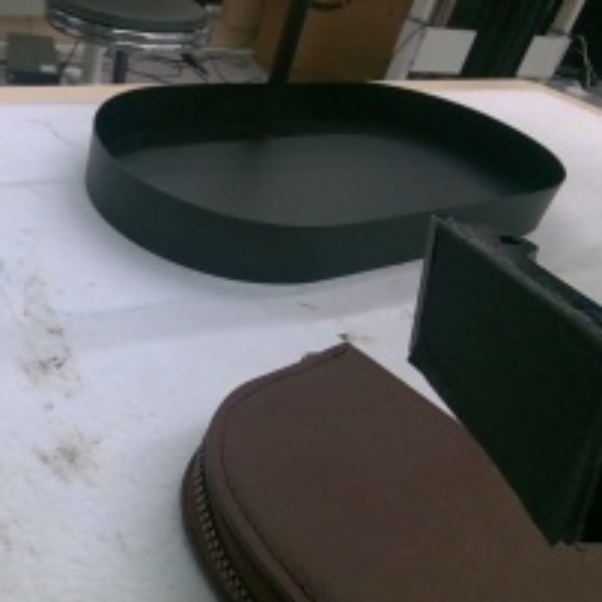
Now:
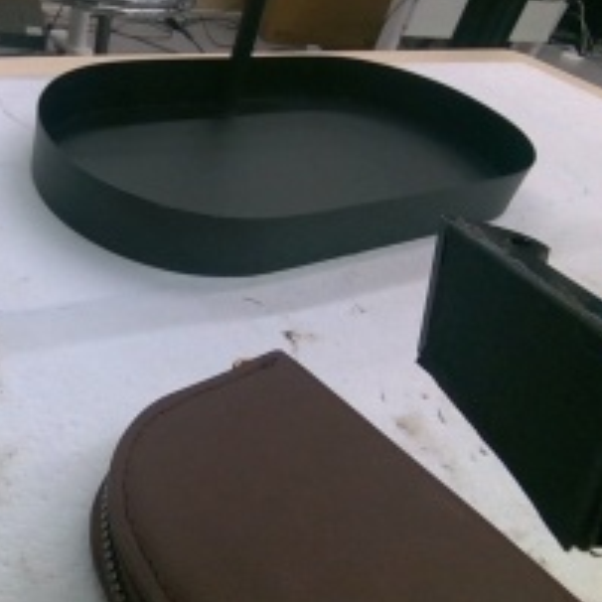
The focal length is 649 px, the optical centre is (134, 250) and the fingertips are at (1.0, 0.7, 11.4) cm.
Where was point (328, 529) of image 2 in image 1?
[414, 500]
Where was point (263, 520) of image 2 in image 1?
[353, 491]
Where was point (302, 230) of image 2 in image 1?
[349, 241]
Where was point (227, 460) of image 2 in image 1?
[313, 438]
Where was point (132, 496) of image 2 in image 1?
[230, 467]
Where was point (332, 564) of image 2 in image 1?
[421, 532]
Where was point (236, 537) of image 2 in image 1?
[331, 506]
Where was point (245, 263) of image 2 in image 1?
[298, 271]
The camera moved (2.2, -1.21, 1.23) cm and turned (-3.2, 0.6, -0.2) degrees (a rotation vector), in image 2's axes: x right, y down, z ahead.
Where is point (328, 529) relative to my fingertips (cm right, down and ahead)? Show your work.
Match in image 1: (414, 500)
Lens distortion: small
Corrected for the turn = (414, 500) rotated by (3.2, -0.6, 0.2) degrees = (400, 459)
Shift in x = 400 - 328 = 72 px
Pixels from centre = 400 - 134 = 266 px
Depth = (focal length · move right - pixels from centre · move ahead) / shift = (649 · 2.2 - 266 · 1.23) / 72 = (1427.8 - 327.18) / 72 = 1100.62 / 72 = 15.3 cm
Right of the camera = (x - centre x) · depth / focal length = (328 - 134) · 15.3 / 649 = 4.6 cm
Down from the camera = (y - centre y) · depth / focal length = (529 - 250) · 15.3 / 649 = 6.6 cm
From the fingertips = (right, down, depth) - fingertips = (4.6, 6.6, 15.3) - (1.0, 0.7, 11.4) = (3.6, 5.9, 3.9) cm
Between the fingers? no
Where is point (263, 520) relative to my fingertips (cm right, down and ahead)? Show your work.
Match in image 1: (353, 491)
Lens distortion: small
Corrected for the turn = (353, 491) rotated by (3.2, -0.6, 0.2) degrees = (341, 451)
Shift in x = 341 - 263 = 78 px
Pixels from centre = 341 - 134 = 207 px
Depth = (focal length · move right - pixels from centre · move ahead) / shift = (649 · 2.2 - 207 · 1.23) / 78 = (1427.8 - 254.61) / 78 = 1173.19 / 78 = 15.0 cm
Right of the camera = (x - centre x) · depth / focal length = (263 - 134) · 15.0 / 649 = 3.0 cm
Down from the camera = (y - centre y) · depth / focal length = (520 - 250) · 15.0 / 649 = 6.2 cm
From the fingertips = (right, down, depth) - fingertips = (3.0, 6.2, 15.0) - (1.0, 0.7, 11.4) = (2.0, 5.5, 3.6) cm
Between the fingers? no
